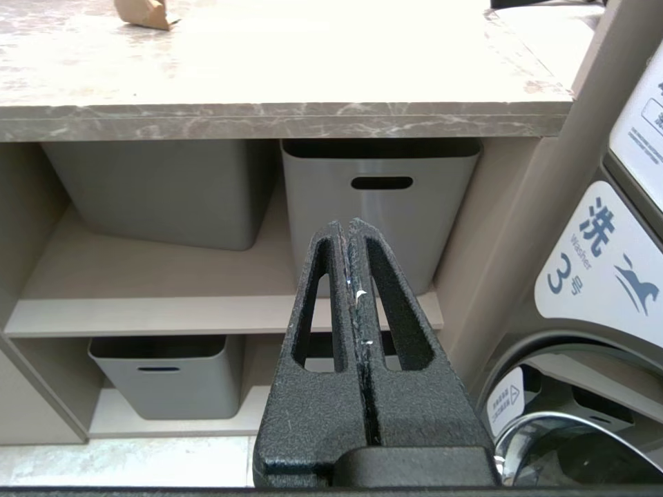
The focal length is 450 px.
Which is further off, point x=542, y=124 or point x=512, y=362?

Point x=512, y=362.

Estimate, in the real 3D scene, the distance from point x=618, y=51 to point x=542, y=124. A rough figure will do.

8 centimetres.

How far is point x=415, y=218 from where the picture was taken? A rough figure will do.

64 centimetres.

